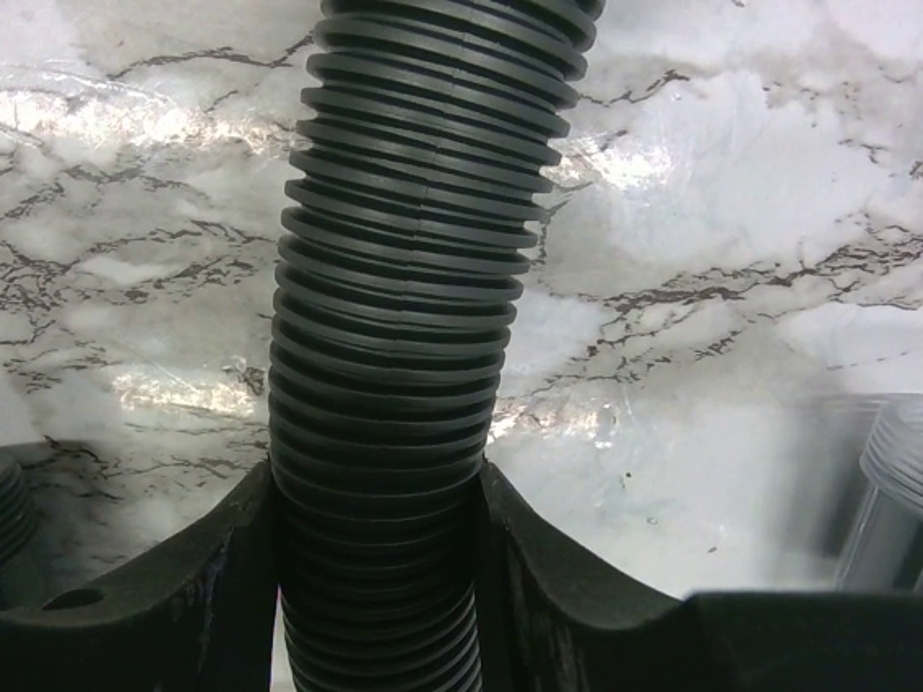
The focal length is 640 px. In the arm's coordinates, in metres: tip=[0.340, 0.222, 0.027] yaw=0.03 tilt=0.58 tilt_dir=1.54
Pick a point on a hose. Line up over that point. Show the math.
Hose: pixel (441, 96)
Where the gripper would land: (381, 477)
Gap right in the picture ≈ 0.010 m
Gap up in the picture ≈ 0.077 m
Picture right, in the arm's axes = (cos(yaw), sin(yaw)) = (cos(0.03), sin(0.03)) = (1.000, 0.030)
Picture up, in the arm's axes = (-sin(yaw), cos(yaw)) = (-0.030, 1.000)
Move = gap right × picture right + gap up × picture up = 0.010 × (1.000, 0.030) + 0.077 × (-0.030, 1.000) = (0.008, 0.077) m
New position = tip + move = (0.340, 0.222) + (0.008, 0.077) = (0.348, 0.299) m
Length of the move = √(0.008² + 0.077²) = 0.077 m
Already lined up (within 0.02 m)? 0.077 ≥ 0.02, so no
